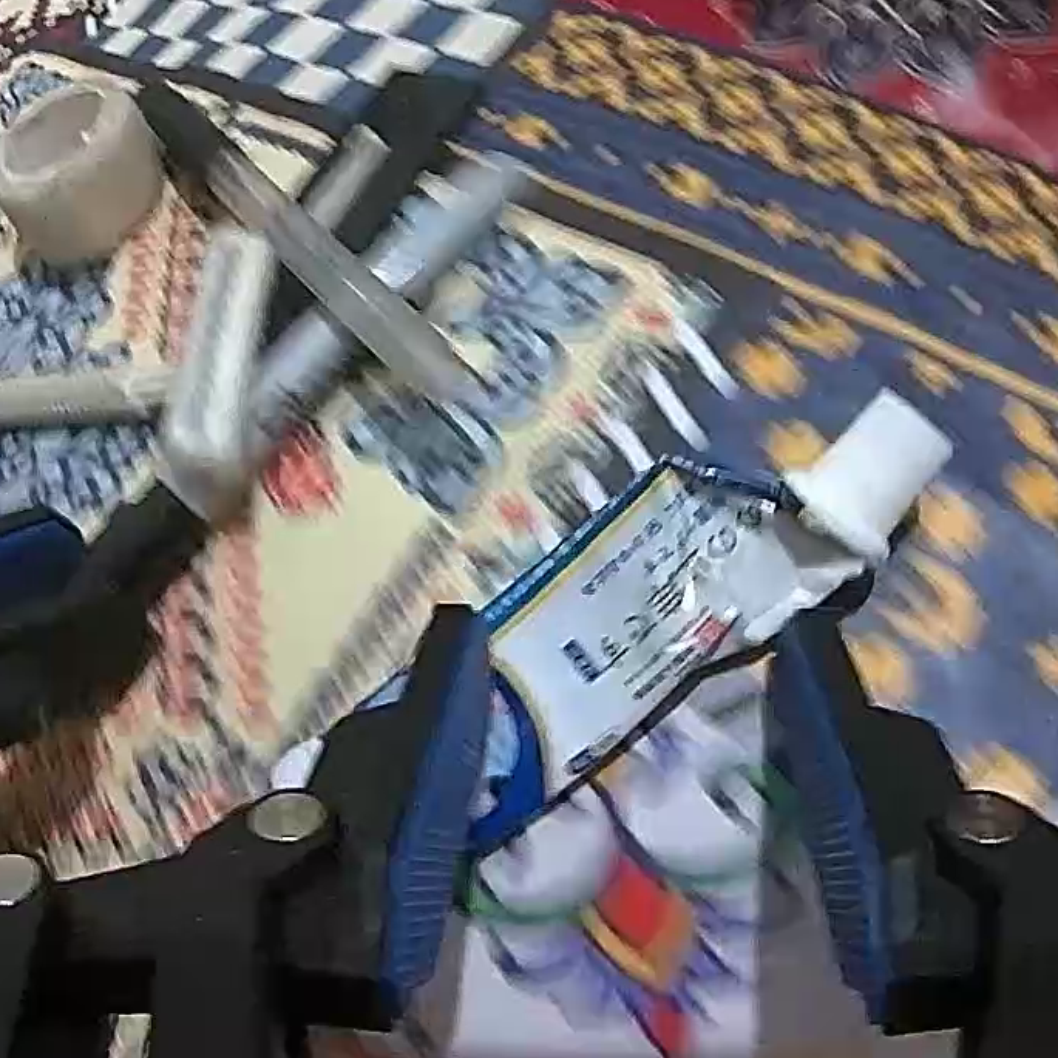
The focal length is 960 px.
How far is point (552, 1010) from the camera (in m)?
0.10
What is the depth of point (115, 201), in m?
0.18
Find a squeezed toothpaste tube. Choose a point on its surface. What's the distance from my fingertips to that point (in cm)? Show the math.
Where the fingertips would meet: pixel (629, 666), depth ≈ 12.9 cm
Squeezed toothpaste tube: pixel (689, 570), depth ≈ 12.4 cm
Ahead = object depth - fingertip depth = 12.4 - 12.9 = -0.5 cm
Right of the fingertips ≈ 0.8 cm
Down from the fingertips ≈ -1.4 cm
Distance = √(ahead² + right² + down²) = √((-0.5)² + 0.8² + (-1.4)²) = 1.7 cm
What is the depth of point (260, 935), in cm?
6.2
